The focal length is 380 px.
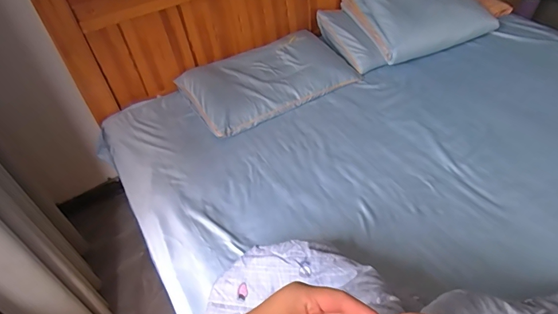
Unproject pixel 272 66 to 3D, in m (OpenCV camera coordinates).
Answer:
(-0.026, -0.351, 1.464)

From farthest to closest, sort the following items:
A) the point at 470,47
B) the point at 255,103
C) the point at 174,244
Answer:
1. the point at 470,47
2. the point at 255,103
3. the point at 174,244

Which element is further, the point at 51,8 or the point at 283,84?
the point at 283,84

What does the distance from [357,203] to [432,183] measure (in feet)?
0.80

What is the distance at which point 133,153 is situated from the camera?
1270 mm

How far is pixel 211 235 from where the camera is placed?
1.04 metres

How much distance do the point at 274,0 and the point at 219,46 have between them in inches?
11.71

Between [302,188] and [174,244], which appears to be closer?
[174,244]

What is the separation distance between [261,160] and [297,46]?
21.40 inches

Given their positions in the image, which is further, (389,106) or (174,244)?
(389,106)

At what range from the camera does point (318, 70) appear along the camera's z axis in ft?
4.81

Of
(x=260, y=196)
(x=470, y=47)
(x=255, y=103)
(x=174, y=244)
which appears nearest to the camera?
(x=174, y=244)

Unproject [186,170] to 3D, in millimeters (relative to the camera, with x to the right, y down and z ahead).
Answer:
(-302, 44, 1227)

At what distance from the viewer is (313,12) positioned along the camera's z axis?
5.468 feet

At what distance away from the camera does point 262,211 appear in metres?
1.10

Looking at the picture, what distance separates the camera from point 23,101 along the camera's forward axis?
1334 mm

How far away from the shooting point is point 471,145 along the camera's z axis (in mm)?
1254

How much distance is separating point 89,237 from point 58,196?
21.7 cm

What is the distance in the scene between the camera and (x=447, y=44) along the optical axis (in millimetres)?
1588

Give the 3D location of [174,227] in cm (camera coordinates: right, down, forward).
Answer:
(-29.9, 20.1, 107.6)

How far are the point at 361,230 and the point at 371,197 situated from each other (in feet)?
0.41

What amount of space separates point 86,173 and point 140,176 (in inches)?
22.45

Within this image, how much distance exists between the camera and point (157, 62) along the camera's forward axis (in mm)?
1404
